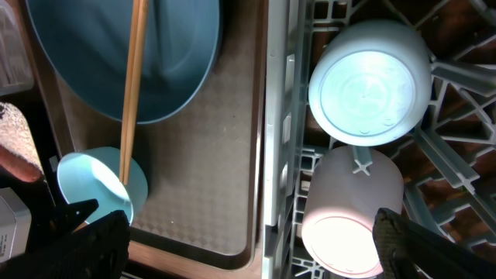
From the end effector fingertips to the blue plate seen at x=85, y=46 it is 0.289 m.
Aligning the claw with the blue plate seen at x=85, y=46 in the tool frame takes 0.179 m to the left and 0.049 m up.
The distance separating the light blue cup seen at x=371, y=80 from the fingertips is 0.092 m.
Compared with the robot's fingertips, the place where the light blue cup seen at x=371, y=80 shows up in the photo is higher.
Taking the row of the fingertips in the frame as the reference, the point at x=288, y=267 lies below it.
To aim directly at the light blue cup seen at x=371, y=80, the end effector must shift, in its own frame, up.
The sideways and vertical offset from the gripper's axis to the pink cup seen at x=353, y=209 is 0.066 m to the right and 0.034 m down.
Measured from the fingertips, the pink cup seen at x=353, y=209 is 0.091 m away.
